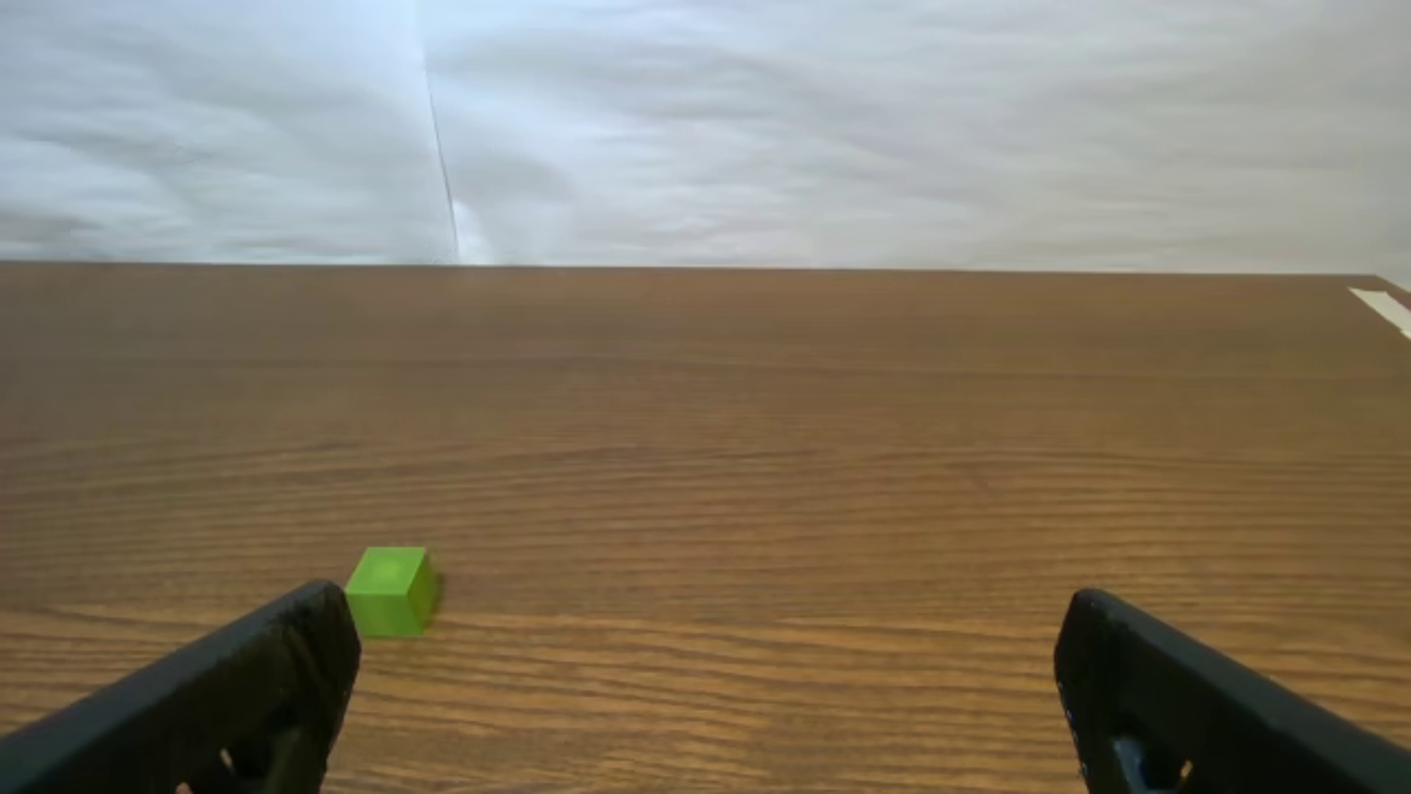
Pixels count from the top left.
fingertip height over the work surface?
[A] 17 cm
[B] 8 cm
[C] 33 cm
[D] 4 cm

A

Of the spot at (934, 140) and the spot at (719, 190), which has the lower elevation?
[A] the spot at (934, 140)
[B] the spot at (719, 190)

B

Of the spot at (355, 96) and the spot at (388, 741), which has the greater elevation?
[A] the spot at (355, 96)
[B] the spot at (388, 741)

A

